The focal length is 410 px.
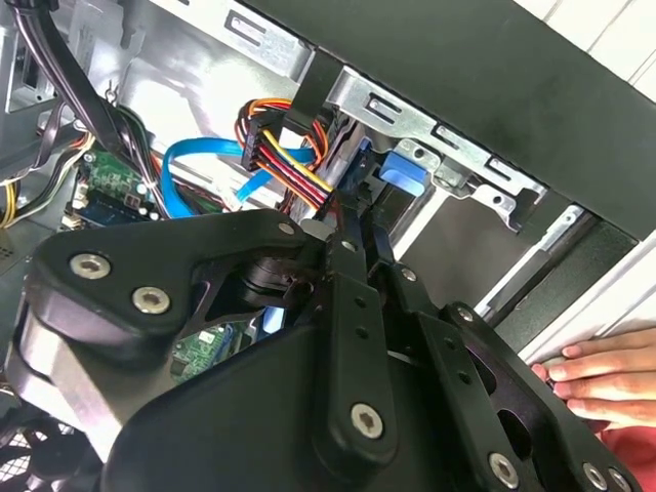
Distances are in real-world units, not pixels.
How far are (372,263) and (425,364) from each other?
1.88 inches

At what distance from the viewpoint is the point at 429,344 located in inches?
3.53

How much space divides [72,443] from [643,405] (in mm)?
485

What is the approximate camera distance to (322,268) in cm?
11.1

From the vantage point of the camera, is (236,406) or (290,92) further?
(290,92)

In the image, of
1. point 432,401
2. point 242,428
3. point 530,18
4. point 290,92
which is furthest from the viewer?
point 290,92

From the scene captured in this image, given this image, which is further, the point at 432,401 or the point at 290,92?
the point at 290,92

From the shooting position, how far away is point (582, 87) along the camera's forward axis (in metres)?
0.119

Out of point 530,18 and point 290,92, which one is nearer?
point 530,18

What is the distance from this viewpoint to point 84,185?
309 millimetres

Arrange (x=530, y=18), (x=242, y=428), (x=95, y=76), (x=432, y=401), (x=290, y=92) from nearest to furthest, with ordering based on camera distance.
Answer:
(x=242, y=428) → (x=432, y=401) → (x=530, y=18) → (x=95, y=76) → (x=290, y=92)

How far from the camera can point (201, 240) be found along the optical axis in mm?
89

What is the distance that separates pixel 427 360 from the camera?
0.088m

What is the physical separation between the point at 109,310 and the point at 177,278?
15mm

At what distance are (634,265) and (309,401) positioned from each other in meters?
0.394

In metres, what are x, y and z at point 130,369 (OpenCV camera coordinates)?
(-0.032, 0.021, 0.067)

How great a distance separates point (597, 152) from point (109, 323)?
14.3 centimetres

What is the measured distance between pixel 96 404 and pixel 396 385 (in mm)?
54

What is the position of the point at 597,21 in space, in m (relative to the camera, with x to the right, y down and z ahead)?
(0.179, -0.148, 0.266)

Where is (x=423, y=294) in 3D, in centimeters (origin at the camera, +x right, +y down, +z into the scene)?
(2.8, 1.5, 11.9)

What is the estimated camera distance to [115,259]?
0.238 feet

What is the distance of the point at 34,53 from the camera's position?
157 millimetres

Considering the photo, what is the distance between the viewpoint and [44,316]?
0.213 feet
